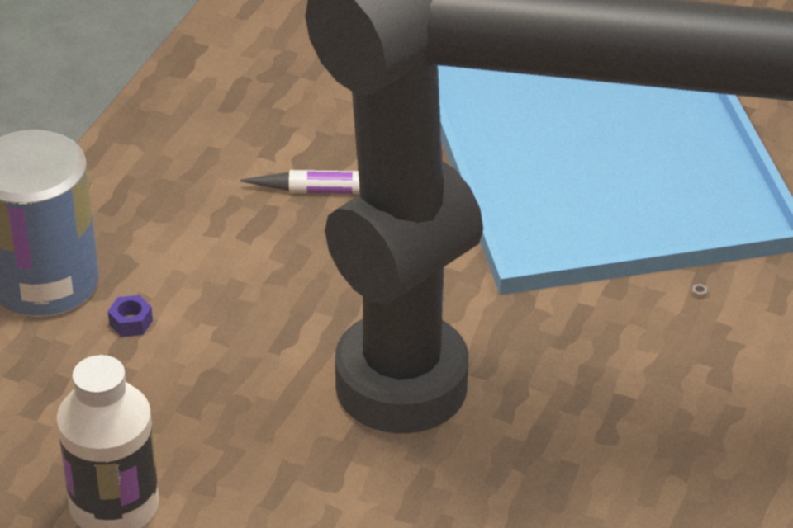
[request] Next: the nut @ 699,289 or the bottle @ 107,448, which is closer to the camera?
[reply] It looks like the bottle is nearer.
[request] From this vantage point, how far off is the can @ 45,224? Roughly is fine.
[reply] Looks like 4 ft.
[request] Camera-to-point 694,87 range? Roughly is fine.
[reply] It's about 4 ft away.
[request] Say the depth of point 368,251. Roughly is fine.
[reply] Around 4 ft.
